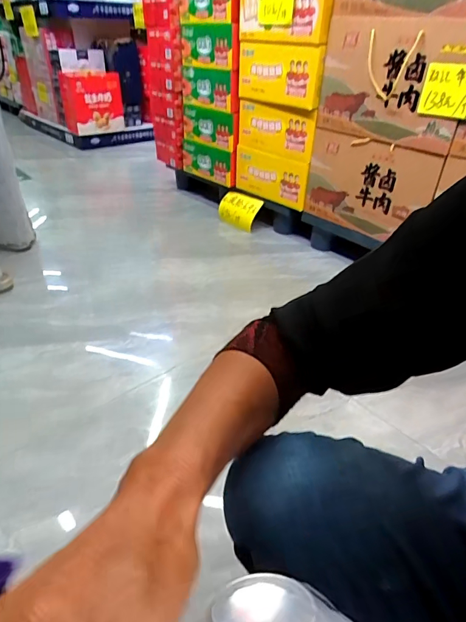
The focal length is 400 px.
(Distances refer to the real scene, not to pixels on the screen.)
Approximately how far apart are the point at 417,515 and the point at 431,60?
1060 mm

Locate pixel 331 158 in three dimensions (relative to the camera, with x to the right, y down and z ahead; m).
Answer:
(0.307, -0.476, 1.248)

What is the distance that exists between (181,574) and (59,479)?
2.069 ft

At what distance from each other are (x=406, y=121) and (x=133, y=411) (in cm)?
99.6

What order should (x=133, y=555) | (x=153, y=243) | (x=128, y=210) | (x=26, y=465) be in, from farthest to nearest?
(x=128, y=210), (x=153, y=243), (x=26, y=465), (x=133, y=555)

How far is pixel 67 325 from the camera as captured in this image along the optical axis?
1.051 m

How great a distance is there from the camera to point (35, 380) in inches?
34.68

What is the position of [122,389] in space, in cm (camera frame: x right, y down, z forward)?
(-23.9, 17.0, 86.7)

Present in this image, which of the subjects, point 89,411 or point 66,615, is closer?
point 66,615

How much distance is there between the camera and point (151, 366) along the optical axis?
36.29 inches

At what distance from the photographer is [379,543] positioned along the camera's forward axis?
11.14 inches

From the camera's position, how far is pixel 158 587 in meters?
0.151

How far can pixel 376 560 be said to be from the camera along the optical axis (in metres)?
0.282

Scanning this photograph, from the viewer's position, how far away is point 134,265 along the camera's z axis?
4.303 feet

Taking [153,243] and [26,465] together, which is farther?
[153,243]

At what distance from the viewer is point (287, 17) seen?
1.184m

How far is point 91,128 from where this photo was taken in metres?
2.553

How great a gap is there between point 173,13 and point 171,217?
0.812 metres

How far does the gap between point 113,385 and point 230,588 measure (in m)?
0.718

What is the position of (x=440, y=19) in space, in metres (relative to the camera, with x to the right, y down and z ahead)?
(0.480, -0.676, 0.927)

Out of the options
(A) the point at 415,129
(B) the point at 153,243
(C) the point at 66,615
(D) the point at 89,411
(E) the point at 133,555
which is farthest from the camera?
(B) the point at 153,243

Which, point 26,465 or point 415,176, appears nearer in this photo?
point 26,465

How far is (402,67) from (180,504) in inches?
46.19
